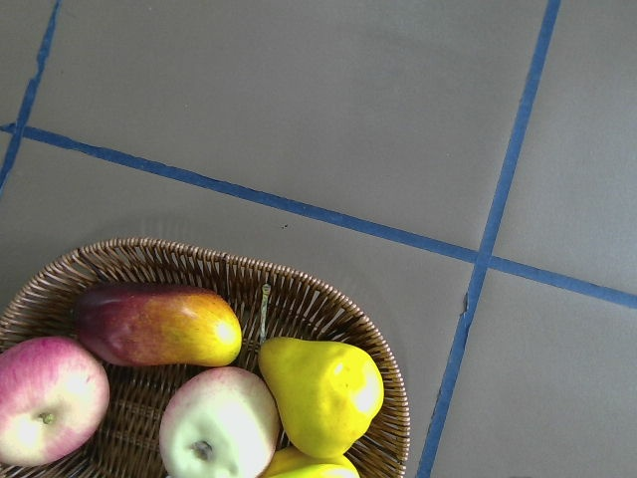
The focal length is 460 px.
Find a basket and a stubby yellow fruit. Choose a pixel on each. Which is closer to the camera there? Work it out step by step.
Basket: pixel (306, 309), depth ≈ 35.2 cm
Stubby yellow fruit: pixel (325, 383), depth ≈ 28.7 cm
Depths: 28.7 < 35.2
Answer: stubby yellow fruit
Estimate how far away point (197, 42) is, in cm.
38.6
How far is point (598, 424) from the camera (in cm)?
35.4
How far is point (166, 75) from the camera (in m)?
0.39
